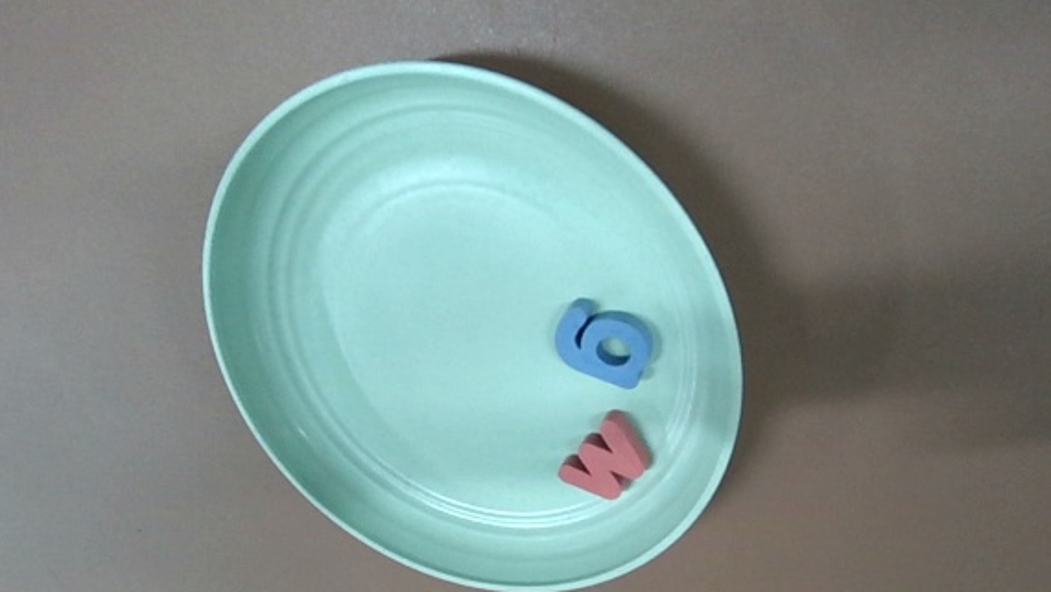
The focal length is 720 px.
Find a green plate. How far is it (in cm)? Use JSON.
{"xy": [413, 220], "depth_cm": 25.1}
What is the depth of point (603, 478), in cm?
26.8
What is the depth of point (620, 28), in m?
0.204
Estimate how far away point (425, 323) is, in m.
0.271
